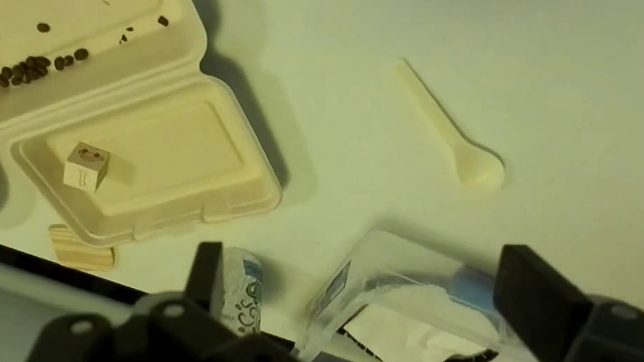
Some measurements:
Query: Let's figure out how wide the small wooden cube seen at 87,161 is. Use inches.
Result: 1.4 in.
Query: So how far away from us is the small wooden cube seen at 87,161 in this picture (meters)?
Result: 0.467 m.
